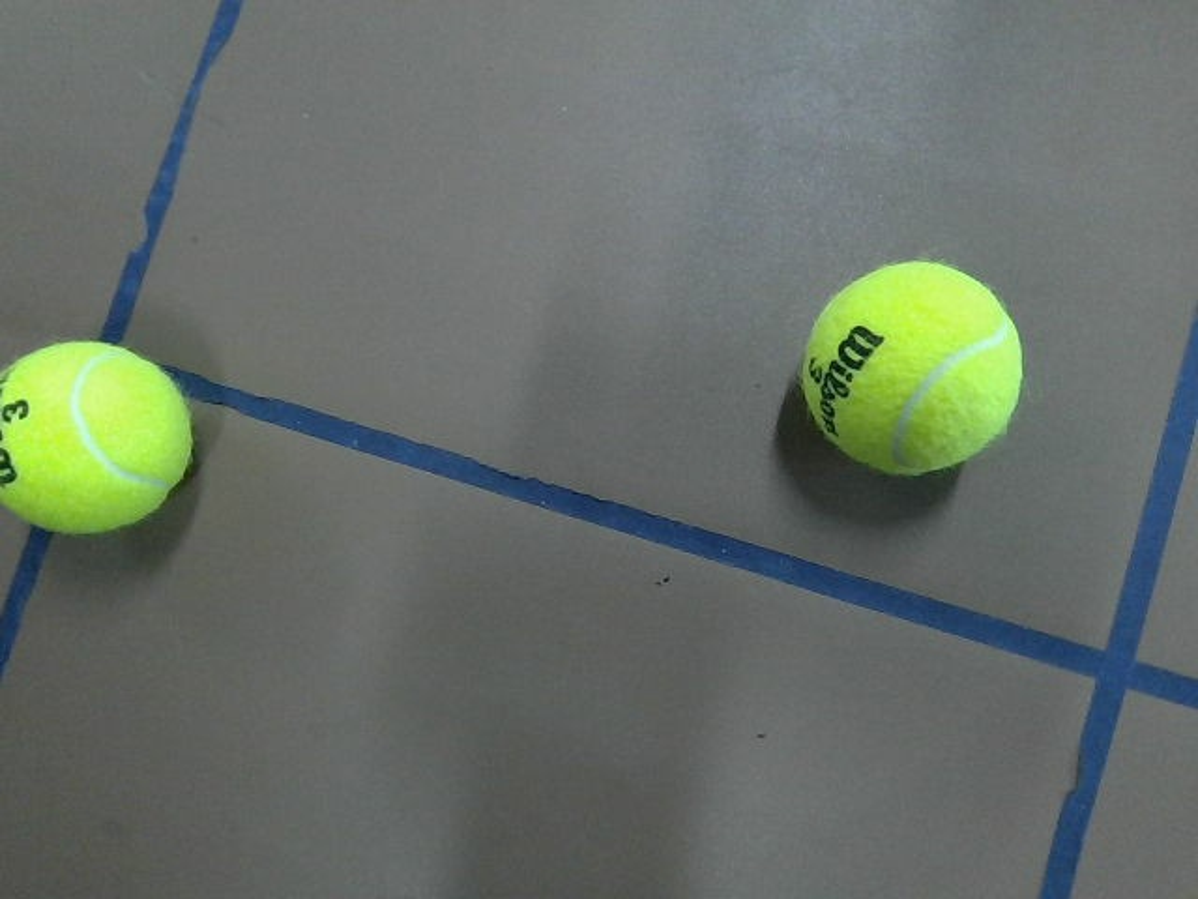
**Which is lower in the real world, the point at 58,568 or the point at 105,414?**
point at 58,568

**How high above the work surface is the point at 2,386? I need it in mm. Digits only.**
60

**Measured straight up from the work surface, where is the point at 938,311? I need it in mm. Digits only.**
63

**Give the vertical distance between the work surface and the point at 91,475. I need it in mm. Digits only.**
55

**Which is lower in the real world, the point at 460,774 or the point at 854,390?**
point at 460,774

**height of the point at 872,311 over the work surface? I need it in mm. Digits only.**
58

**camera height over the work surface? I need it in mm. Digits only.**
324

